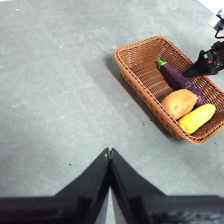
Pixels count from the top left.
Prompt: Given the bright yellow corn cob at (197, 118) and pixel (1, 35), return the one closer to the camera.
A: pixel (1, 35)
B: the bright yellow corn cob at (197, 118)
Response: B

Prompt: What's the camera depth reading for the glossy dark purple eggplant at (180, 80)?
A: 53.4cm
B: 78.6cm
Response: A

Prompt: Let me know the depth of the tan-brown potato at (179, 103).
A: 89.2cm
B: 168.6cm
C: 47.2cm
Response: C

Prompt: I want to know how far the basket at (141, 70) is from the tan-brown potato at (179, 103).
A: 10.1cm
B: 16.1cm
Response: B

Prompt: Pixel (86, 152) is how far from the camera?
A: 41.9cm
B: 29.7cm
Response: A

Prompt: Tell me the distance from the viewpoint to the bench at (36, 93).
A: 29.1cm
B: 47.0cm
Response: B

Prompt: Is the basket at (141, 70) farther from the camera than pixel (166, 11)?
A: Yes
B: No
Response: B

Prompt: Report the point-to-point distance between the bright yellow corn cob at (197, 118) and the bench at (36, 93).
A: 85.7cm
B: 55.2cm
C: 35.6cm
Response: C

